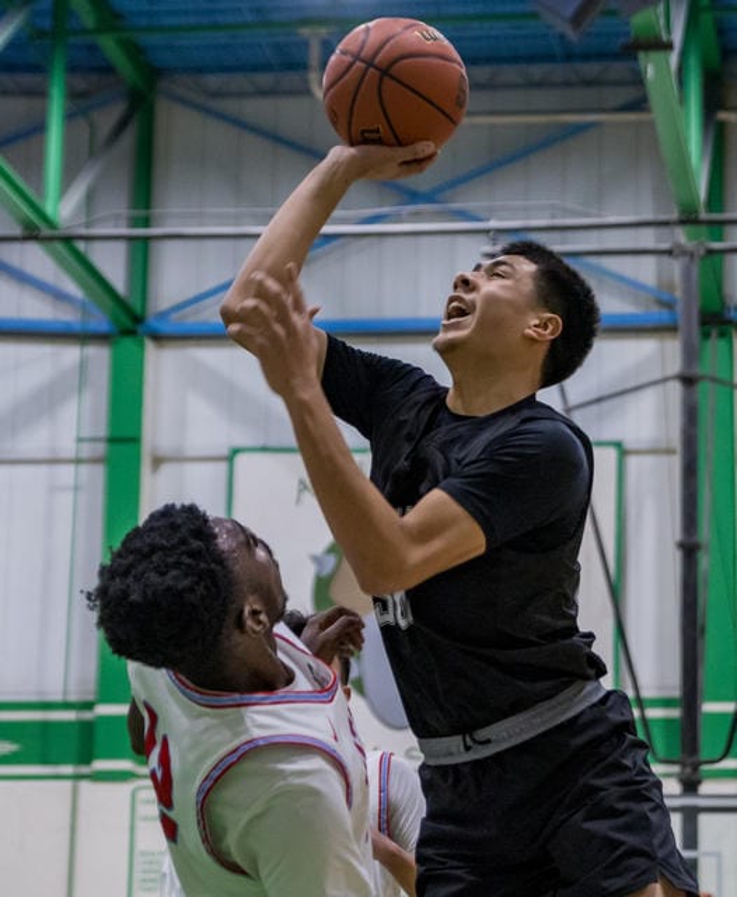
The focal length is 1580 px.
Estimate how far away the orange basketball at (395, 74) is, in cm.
352.5
